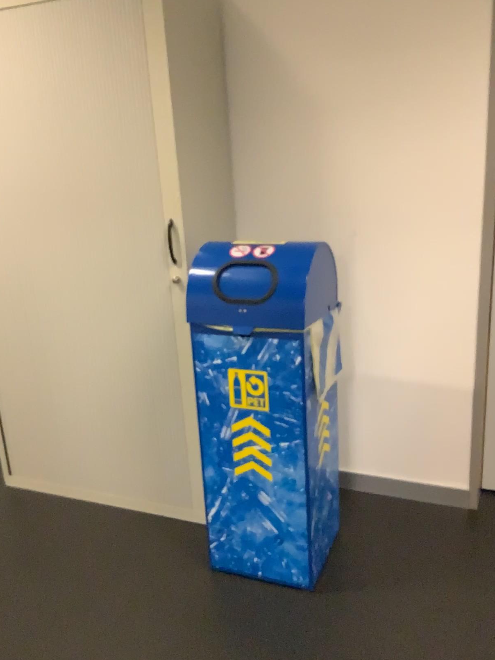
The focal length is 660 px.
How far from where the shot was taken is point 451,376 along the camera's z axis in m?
2.43

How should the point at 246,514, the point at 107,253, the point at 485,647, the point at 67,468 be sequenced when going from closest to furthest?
the point at 485,647, the point at 246,514, the point at 107,253, the point at 67,468

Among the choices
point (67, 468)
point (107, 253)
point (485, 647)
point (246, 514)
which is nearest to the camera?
point (485, 647)

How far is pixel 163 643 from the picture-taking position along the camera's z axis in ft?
6.29

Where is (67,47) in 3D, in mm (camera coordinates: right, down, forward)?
(-585, -919, 2130)

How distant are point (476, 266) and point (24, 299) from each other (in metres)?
1.67

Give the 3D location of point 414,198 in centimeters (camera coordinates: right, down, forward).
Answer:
(58, -45, 228)

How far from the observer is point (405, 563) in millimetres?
2222

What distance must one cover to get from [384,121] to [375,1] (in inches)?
14.7

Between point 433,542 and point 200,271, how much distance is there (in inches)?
49.9

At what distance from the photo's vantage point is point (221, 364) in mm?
2003

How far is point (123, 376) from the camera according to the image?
2.45m

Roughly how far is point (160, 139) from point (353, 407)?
1.25 metres

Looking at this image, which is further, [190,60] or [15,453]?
[15,453]

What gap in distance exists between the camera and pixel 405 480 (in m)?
2.61

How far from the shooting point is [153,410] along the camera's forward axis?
245 cm

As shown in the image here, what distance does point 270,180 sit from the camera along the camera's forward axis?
96.4 inches

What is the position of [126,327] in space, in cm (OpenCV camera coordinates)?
(-44, -1, 238)

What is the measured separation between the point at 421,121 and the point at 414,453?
1230 mm

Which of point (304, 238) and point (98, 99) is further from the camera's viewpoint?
point (304, 238)

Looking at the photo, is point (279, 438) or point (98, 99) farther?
point (98, 99)

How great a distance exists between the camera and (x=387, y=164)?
7.47 ft

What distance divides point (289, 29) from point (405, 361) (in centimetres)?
125
